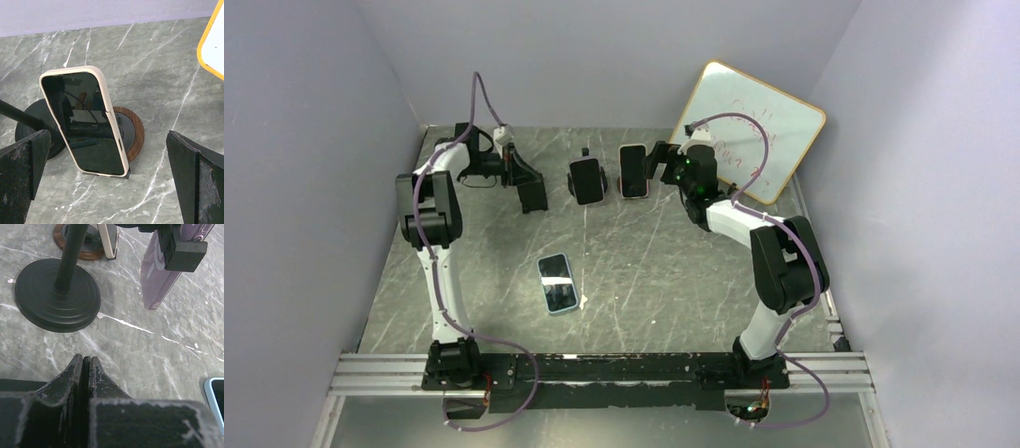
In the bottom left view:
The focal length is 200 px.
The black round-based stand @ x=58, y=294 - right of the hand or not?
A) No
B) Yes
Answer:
A
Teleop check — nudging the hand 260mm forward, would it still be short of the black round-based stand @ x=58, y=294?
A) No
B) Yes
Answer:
A
